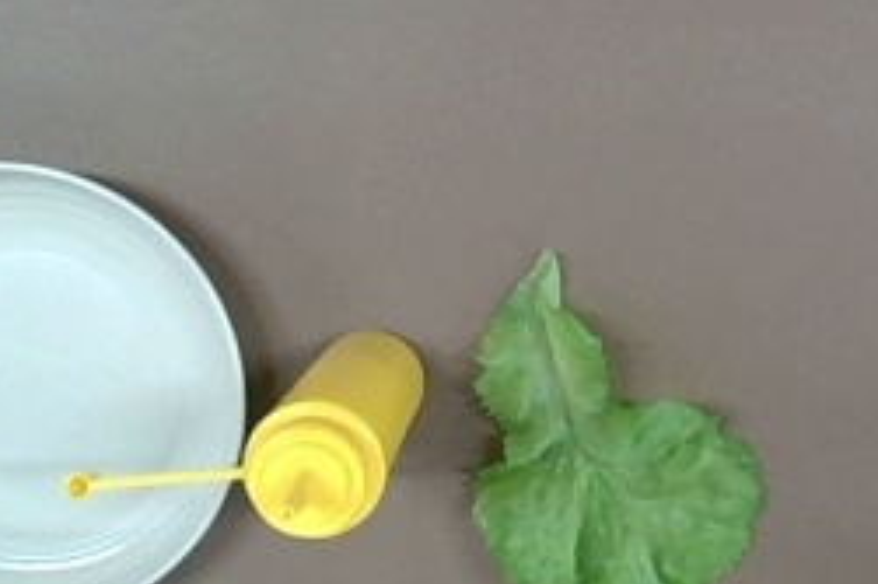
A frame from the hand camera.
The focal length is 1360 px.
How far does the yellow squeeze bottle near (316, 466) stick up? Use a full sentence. In this pose, the height of the yellow squeeze bottle near (316, 466) is 0.152 m.
